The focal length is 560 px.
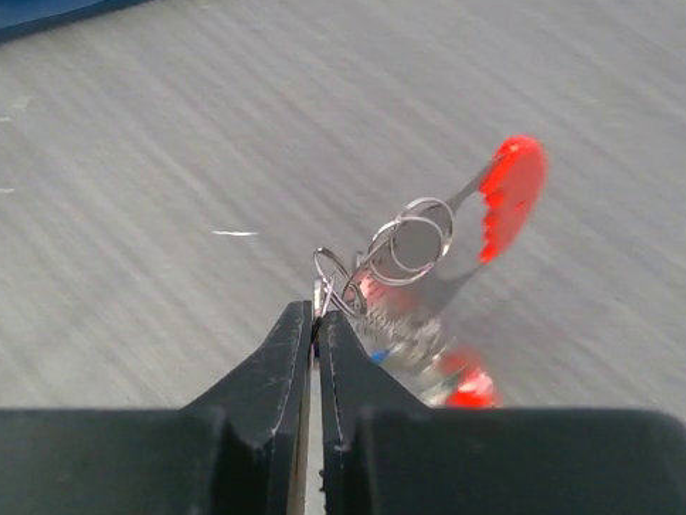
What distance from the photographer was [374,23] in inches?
15.00

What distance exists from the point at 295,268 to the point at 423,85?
0.148 metres

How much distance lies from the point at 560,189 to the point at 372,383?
0.285 m

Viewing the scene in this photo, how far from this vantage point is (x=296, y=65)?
14.71 inches

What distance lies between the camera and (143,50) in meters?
0.383

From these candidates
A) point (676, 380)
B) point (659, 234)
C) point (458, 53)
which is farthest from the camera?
point (458, 53)

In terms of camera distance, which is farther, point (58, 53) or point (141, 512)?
point (58, 53)

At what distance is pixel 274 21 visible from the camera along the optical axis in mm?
385

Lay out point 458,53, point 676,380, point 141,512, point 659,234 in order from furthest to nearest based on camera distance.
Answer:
point 458,53
point 659,234
point 676,380
point 141,512

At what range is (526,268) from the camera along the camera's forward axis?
32.7 cm

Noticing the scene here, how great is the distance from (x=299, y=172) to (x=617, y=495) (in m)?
0.329

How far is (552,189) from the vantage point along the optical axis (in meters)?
0.340

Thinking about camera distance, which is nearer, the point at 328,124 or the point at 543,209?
the point at 543,209

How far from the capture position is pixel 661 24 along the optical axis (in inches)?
14.60

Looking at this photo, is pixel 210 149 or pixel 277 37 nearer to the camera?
pixel 210 149

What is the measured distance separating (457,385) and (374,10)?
0.256 m

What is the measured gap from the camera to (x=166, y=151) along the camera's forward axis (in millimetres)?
359

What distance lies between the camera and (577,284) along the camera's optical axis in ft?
1.060

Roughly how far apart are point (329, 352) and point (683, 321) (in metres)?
0.284

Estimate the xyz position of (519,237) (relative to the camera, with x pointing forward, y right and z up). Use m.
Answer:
(0.333, 0.105, 0.012)

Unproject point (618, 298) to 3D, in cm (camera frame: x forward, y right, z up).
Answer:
(32.0, 15.7, -2.3)

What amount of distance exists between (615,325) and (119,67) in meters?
0.359

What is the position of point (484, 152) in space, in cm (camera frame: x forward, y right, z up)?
(35.0, 8.8, 6.6)
